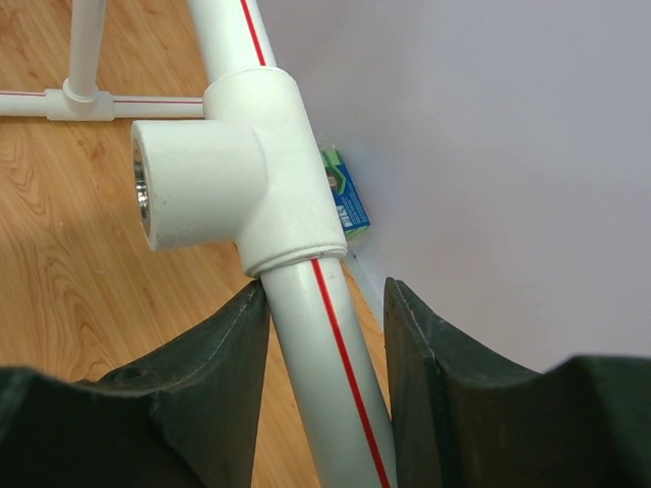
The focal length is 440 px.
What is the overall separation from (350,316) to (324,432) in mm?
32

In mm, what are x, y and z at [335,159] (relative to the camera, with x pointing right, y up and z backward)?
(13, 115, -588)

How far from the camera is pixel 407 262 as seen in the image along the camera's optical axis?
57.5 cm

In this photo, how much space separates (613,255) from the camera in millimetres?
398

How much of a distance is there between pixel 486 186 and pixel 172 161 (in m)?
0.413

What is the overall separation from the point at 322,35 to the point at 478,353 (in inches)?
22.06

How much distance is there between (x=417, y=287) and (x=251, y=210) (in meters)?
0.478

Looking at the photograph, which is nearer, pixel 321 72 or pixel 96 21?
pixel 96 21

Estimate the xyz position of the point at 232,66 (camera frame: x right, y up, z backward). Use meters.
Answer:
(-0.030, 0.058, -0.141)

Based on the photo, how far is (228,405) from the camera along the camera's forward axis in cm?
9.1

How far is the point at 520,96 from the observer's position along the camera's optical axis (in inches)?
16.22

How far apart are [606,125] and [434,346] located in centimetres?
37.6

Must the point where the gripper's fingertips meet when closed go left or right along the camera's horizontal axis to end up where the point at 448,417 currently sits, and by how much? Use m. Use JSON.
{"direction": "right", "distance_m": 0.025}

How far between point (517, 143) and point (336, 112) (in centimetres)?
24.8

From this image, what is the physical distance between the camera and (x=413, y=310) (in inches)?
4.37

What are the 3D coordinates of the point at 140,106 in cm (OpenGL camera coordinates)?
(-22.5, 16.8, -52.7)

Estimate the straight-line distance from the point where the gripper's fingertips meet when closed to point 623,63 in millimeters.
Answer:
357

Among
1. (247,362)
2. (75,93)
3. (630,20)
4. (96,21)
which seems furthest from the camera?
(75,93)

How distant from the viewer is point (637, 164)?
362mm

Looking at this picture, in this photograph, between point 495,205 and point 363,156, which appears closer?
point 495,205

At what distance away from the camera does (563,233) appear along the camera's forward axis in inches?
16.68

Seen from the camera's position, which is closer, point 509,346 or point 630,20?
point 630,20

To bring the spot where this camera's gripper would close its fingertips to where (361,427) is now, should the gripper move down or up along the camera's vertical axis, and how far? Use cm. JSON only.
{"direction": "down", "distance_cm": 3.2}

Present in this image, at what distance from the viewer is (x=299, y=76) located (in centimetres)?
61.4

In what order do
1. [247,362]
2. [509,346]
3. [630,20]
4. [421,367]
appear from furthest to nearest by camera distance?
[509,346] > [630,20] > [247,362] > [421,367]

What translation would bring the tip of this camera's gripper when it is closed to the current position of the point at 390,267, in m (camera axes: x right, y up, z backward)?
(0.094, -0.015, -0.449)

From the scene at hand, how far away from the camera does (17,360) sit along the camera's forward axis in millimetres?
401
